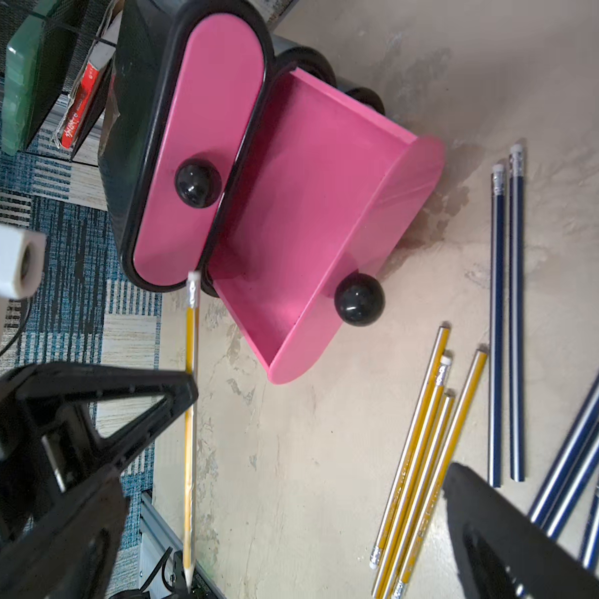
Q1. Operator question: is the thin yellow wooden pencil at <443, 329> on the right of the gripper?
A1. yes

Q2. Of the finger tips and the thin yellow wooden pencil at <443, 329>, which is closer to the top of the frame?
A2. the thin yellow wooden pencil at <443, 329>

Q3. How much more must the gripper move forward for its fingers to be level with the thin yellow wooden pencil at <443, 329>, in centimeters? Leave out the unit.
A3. 14.5

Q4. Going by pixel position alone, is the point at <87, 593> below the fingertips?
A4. yes

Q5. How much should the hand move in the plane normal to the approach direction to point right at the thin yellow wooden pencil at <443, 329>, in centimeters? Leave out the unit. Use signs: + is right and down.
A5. 11.4, 4.0

